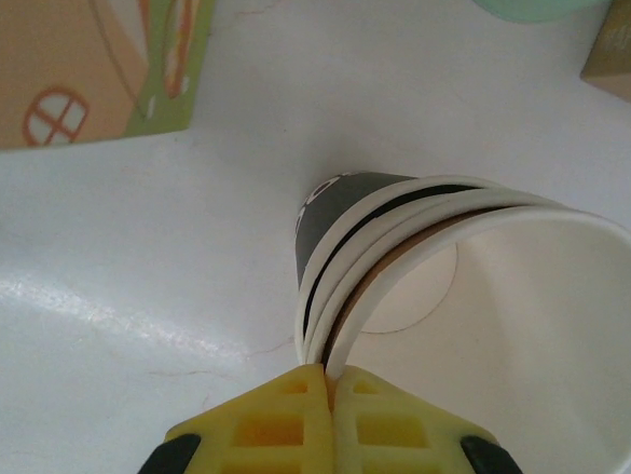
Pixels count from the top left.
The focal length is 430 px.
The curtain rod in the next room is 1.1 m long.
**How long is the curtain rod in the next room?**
1.1 m

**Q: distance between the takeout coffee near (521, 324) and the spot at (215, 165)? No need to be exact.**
Roughly 0.15 meters.

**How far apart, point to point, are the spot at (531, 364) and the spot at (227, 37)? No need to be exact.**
roughly 0.19 meters

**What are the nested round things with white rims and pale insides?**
They are paper cups stacked inside one another.

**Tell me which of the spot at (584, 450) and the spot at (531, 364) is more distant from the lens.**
Farther: the spot at (531, 364)

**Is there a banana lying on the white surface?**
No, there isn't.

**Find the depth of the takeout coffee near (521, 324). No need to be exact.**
0.14 meters.

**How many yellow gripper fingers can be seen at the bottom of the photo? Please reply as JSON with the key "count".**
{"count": 2}

